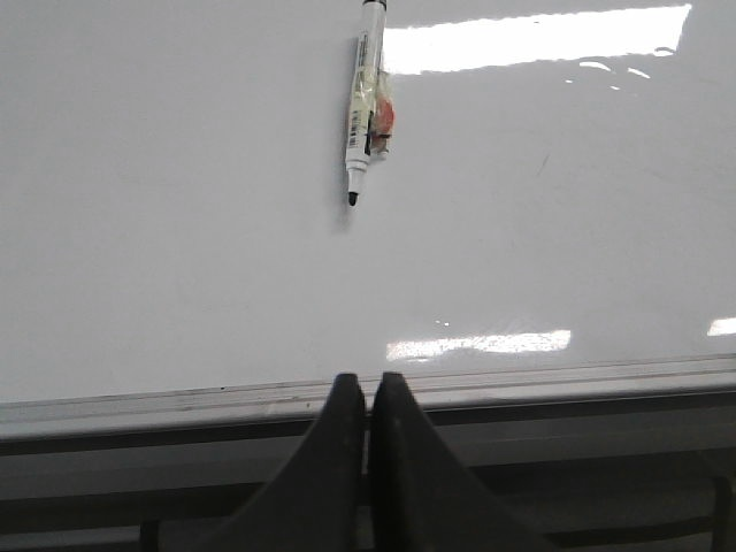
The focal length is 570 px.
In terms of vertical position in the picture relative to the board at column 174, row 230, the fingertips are further down.
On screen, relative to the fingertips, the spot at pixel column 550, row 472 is lower.
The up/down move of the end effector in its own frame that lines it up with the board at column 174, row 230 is 3.5 centimeters down.
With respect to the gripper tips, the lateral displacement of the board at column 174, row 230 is 11.3 centimeters to the left.
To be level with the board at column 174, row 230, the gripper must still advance 22.7 centimeters.
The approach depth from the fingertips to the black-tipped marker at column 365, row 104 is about 25.5 centimeters.
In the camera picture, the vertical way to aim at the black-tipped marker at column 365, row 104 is up.
